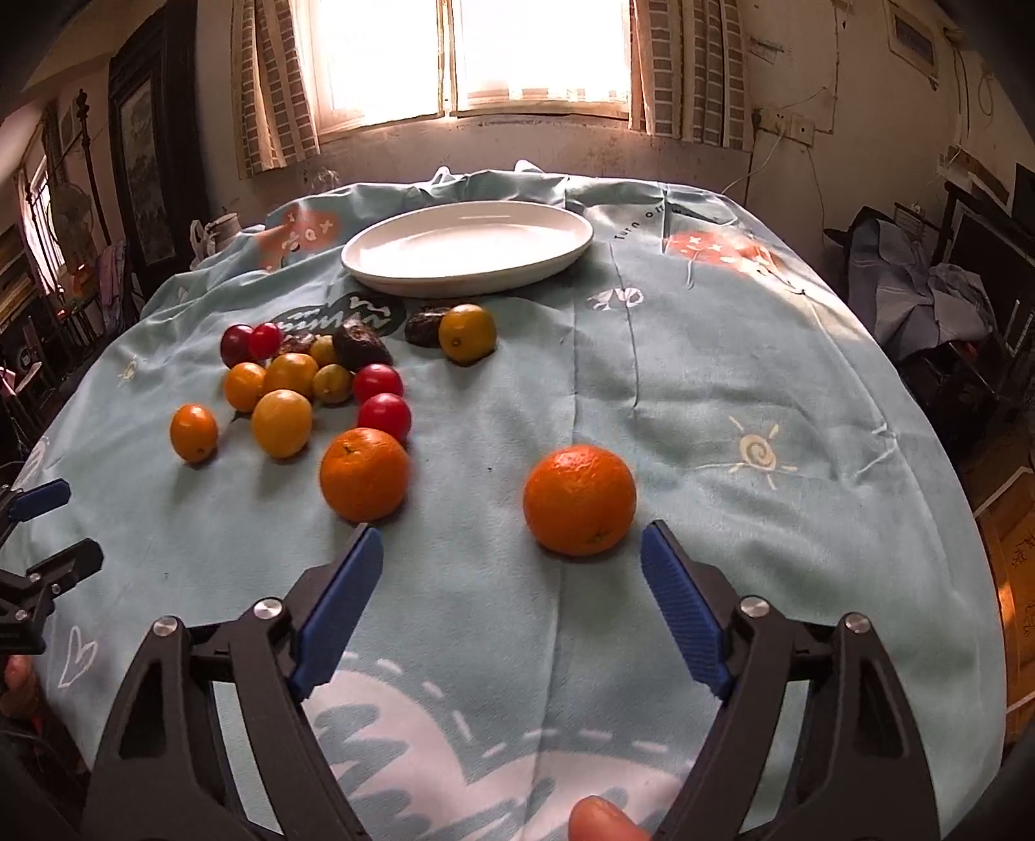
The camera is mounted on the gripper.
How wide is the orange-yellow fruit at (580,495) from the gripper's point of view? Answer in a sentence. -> The width across the orange-yellow fruit at (580,495) works out to 4.4 cm.
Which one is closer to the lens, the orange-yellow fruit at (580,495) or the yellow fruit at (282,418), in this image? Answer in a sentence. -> The orange-yellow fruit at (580,495) and the yellow fruit at (282,418) differ in depth, and the closer of them is the orange-yellow fruit.
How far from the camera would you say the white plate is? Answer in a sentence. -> The white plate sits 39.7 cm from the camera.
